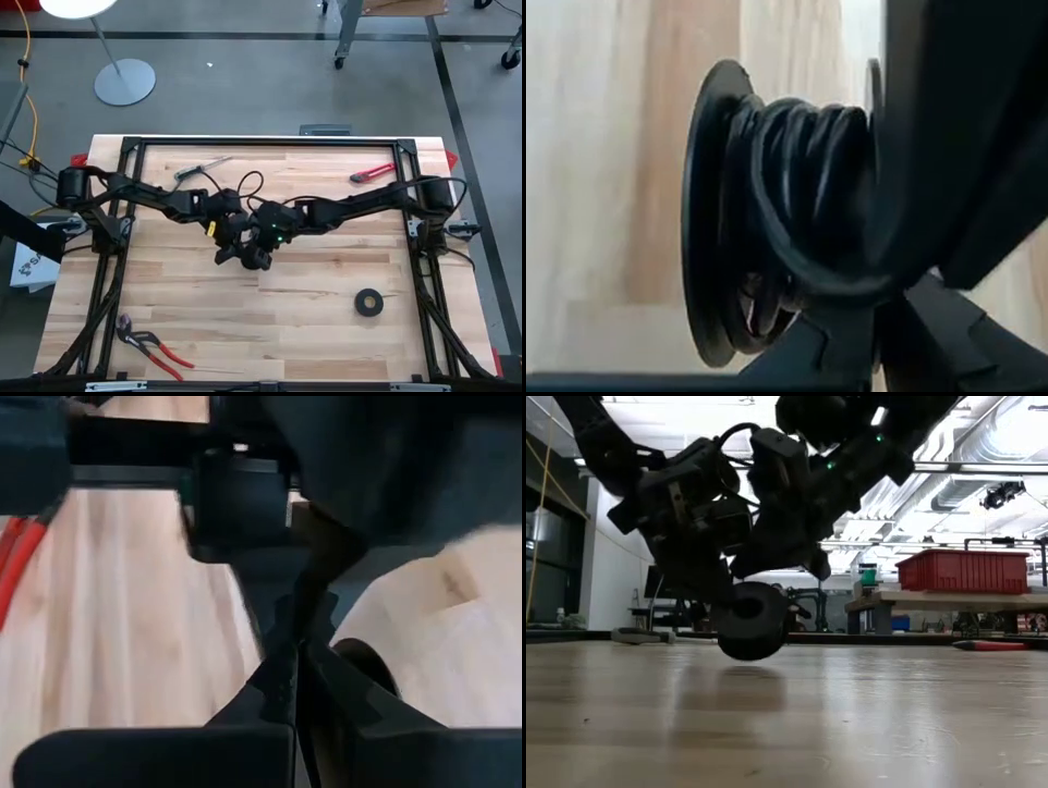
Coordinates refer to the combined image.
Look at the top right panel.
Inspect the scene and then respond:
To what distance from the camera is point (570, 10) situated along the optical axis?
14.3 cm

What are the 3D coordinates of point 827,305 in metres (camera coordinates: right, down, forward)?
(0.006, 0.016, 0.078)

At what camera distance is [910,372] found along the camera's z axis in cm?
7.5

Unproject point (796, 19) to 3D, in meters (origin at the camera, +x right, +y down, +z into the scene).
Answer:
(0.003, -0.064, 0.188)

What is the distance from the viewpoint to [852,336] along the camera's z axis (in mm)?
68

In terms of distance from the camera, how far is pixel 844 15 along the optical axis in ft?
0.664

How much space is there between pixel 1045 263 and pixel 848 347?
20.8 centimetres

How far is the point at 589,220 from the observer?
0.132 metres

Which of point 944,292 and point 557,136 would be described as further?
point 557,136

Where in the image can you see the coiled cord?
[792, 192]

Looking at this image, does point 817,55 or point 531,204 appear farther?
point 817,55

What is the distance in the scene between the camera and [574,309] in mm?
126

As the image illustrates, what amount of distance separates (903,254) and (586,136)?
10.2 centimetres

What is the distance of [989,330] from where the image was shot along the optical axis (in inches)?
2.67

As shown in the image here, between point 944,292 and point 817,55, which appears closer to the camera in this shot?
point 944,292

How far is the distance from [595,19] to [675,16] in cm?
2.4

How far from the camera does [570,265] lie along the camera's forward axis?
0.418 ft
